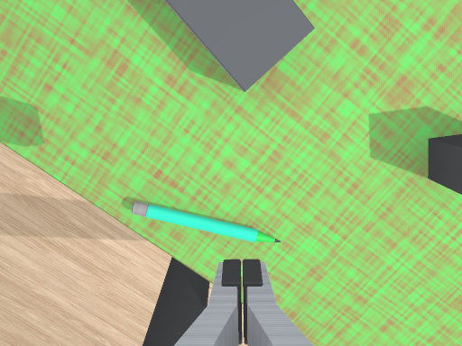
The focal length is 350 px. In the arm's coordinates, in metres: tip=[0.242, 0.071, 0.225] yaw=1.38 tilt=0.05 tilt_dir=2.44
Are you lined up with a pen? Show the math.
Pen: at (200, 223)
Spot straight below the gripper: (236, 189)
Error right in the image ≈ -0.026 m
Error up in the image ≈ -0.022 m
Image right, in the arm's axes = (cos(yaw), sin(yaw)) = (cos(1.38), sin(1.38)) = (0.190, 0.982)
Image up, in the arm's axes = (-sin(yaw), cos(yaw)) = (-0.982, 0.190)
Move = error right × image right + error up × image up = -0.026 × (0.190, 0.982) + (-0.022) × (-0.982, 0.190) = (0.017, -0.030) m
Goal = tip + move = (0.242, 0.071) + (0.017, -0.030) = (0.259, 0.041) m
Length of the move = √(0.017² + (-0.030)²) = 0.034 m
Lined up (within 0.02 m)? 0.034 ≥ 0.02, so no
